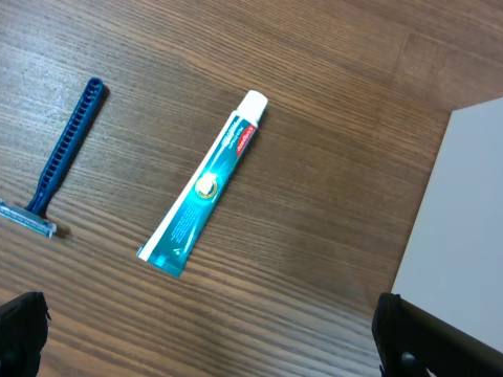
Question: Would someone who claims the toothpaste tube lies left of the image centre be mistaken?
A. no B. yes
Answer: A.

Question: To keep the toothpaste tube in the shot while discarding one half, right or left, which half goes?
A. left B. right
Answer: B.

